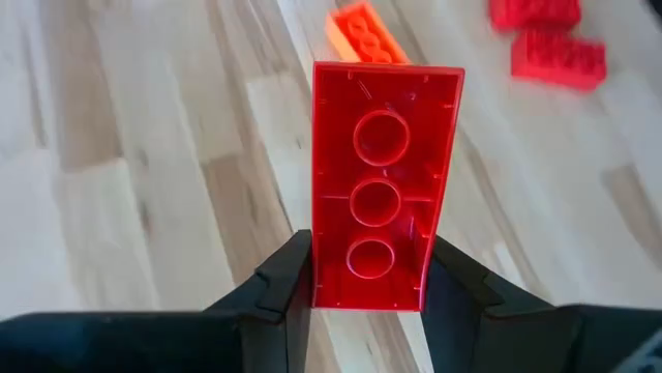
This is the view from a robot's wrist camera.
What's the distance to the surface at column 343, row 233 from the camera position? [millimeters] 88 mm
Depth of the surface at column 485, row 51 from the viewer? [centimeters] 27.1 cm
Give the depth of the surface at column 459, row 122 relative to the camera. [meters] 0.251 m
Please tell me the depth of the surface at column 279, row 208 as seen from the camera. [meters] 0.221 m
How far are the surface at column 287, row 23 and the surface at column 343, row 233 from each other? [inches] 8.9 in
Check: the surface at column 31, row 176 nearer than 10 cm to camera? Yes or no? no
